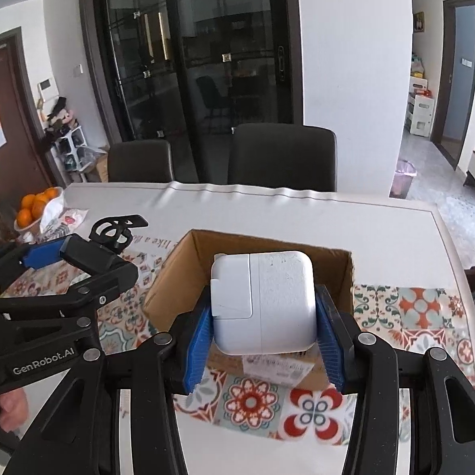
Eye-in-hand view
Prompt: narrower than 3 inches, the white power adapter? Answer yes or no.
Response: Yes

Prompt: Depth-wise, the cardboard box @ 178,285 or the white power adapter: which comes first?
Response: The white power adapter

